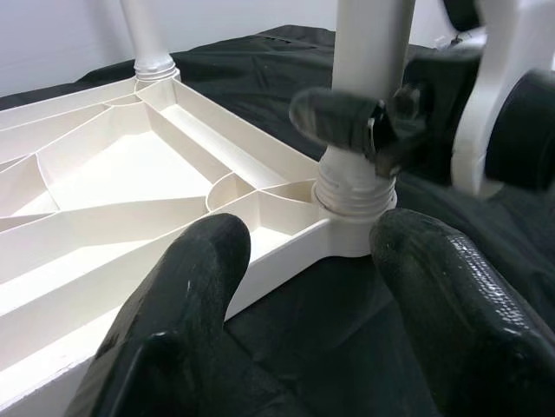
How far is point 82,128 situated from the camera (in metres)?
0.20

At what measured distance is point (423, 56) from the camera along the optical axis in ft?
0.27
